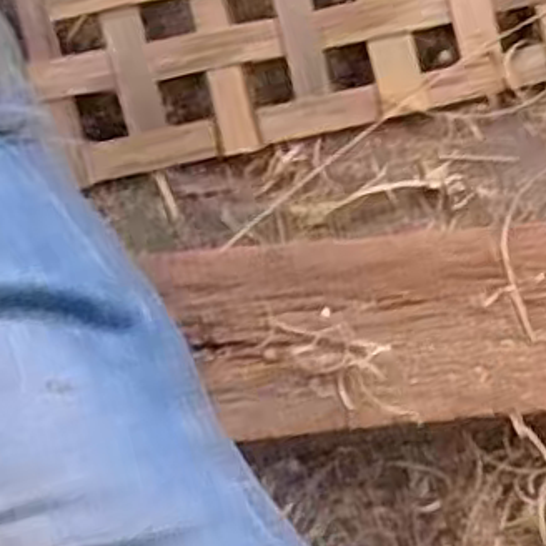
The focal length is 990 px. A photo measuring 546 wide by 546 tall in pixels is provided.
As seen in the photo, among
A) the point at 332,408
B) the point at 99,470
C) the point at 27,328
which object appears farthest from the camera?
the point at 332,408

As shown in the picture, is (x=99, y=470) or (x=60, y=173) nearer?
(x=99, y=470)

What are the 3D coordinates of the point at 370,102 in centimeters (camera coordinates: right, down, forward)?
(6.3, -11.0, 63.4)

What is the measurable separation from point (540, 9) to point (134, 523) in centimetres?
41.8

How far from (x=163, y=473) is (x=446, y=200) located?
280 millimetres

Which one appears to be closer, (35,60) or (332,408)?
(332,408)

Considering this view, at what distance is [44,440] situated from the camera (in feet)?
1.397

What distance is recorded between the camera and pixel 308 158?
2.080 feet

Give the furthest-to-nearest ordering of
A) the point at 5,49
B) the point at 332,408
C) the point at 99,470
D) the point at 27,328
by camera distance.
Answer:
the point at 5,49 → the point at 332,408 → the point at 27,328 → the point at 99,470

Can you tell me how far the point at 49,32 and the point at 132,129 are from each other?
0.078 metres

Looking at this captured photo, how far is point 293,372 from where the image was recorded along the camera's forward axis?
0.550 m

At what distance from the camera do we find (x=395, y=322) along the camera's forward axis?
1.828ft

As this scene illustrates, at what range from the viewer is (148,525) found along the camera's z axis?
40.8cm

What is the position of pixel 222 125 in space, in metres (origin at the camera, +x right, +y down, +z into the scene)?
(-0.032, -0.094, 0.633)

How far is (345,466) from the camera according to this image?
0.571 meters

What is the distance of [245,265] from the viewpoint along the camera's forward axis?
567mm

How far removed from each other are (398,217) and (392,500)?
17.3 centimetres

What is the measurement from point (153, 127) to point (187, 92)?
0.031m

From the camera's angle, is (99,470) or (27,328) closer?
(99,470)

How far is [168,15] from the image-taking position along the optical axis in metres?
0.631

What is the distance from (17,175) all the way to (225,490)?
0.210 metres

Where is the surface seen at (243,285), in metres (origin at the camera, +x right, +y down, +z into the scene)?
(-0.016, 0.007, 0.565)

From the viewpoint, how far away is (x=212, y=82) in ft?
2.068
